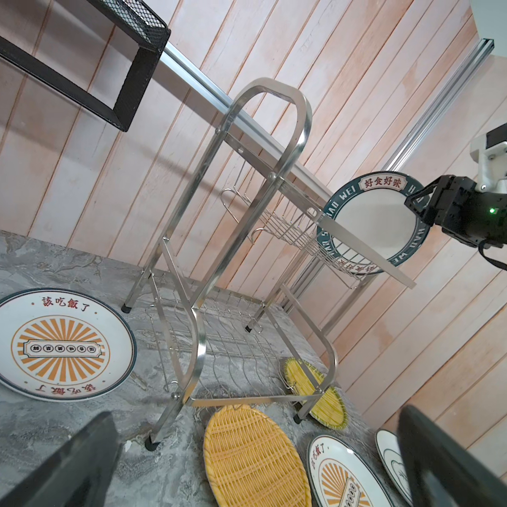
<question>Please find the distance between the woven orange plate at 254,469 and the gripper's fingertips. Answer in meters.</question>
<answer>About 0.380 meters</answer>
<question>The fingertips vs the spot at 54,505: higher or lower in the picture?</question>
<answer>Higher</answer>
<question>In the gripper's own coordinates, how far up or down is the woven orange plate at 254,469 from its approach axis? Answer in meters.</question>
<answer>Down 0.337 meters</answer>
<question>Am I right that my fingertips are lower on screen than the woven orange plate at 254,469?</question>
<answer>No</answer>
